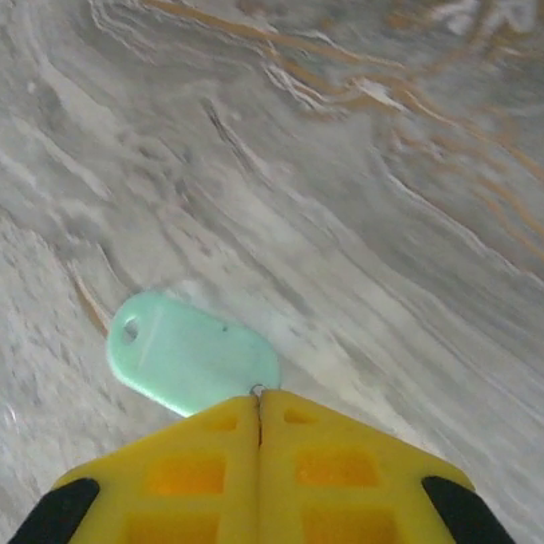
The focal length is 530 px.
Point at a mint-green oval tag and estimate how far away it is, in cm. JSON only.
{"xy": [190, 359], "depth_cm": 12.4}
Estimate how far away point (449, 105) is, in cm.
11.2
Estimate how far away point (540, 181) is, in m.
0.109
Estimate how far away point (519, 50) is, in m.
0.108
